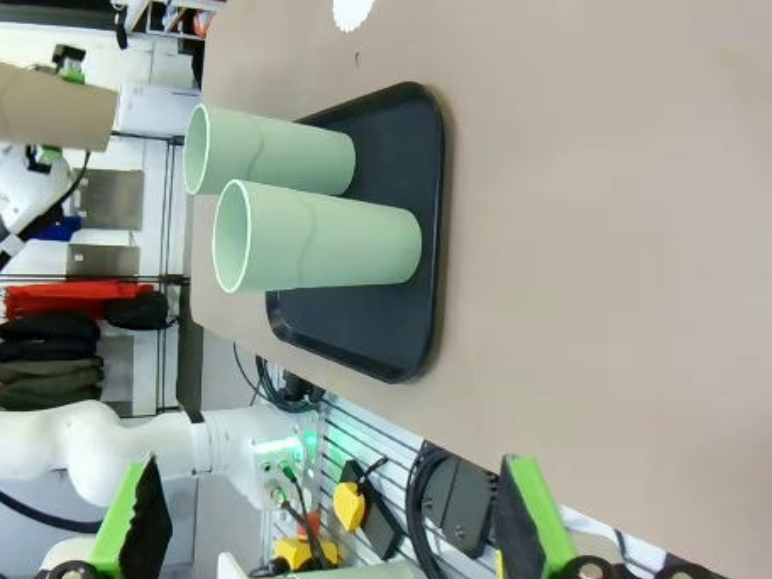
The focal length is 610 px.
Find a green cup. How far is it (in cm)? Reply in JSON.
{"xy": [281, 237], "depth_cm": 44.1}
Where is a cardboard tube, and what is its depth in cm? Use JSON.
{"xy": [5, 102], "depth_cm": 50.9}
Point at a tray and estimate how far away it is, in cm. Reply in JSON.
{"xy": [374, 329], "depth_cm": 57.4}
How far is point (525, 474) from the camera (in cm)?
12.1
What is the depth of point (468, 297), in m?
0.459
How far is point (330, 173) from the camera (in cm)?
60.5
